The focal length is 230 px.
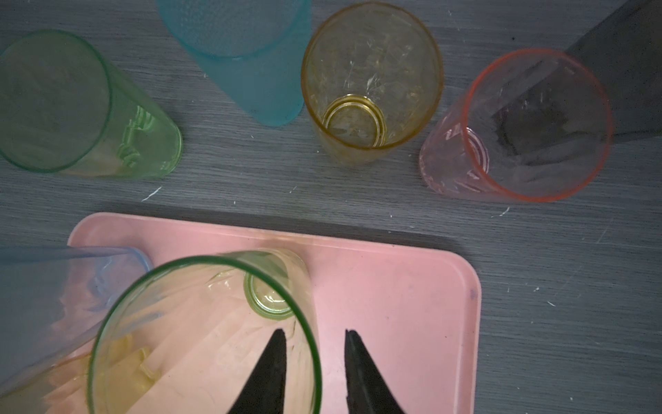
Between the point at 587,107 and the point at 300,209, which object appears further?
the point at 300,209

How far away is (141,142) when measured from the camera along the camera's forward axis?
0.170 meters

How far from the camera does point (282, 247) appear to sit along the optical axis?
8.71 inches

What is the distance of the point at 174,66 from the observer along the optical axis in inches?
9.21

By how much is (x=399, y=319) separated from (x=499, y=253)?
4.40 inches

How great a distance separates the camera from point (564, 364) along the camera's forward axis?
212mm

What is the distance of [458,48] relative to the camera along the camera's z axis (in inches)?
8.98

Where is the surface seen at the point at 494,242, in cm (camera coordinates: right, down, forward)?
(16.7, 3.0, 21.9)

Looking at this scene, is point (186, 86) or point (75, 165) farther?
point (186, 86)

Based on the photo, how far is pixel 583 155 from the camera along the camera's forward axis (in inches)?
5.47

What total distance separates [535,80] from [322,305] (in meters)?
0.224

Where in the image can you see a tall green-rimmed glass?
[200, 323]

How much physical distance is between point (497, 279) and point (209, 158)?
297 millimetres

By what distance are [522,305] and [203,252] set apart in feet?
0.998

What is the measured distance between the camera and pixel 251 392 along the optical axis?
62mm

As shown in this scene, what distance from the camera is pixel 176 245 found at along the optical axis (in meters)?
0.225

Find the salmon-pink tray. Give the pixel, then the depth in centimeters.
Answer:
[394, 286], 21.8 centimeters

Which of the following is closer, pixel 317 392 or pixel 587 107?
pixel 317 392

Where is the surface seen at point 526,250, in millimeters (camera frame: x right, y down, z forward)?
(197, 37, 218)
